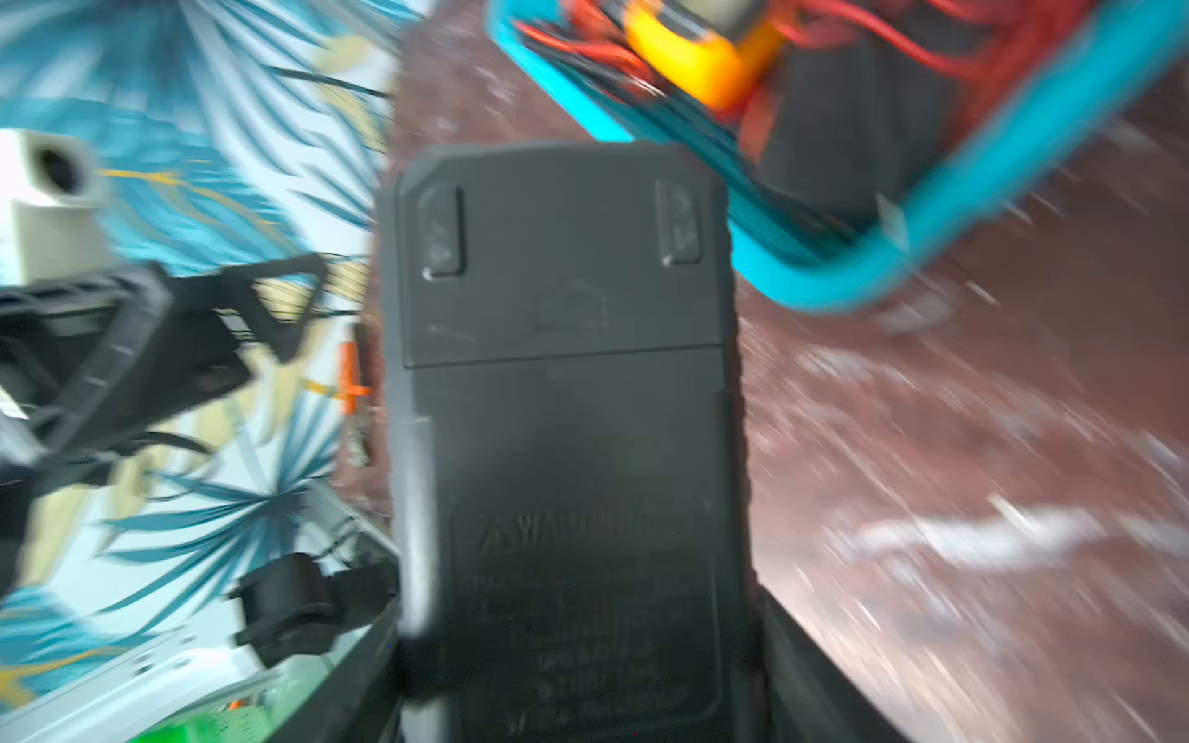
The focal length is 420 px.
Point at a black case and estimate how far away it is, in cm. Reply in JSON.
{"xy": [563, 362], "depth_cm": 7.1}
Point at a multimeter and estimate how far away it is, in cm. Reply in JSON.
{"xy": [712, 44], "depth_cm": 20.2}
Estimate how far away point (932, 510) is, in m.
0.22
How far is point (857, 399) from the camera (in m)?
0.24
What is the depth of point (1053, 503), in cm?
19.3
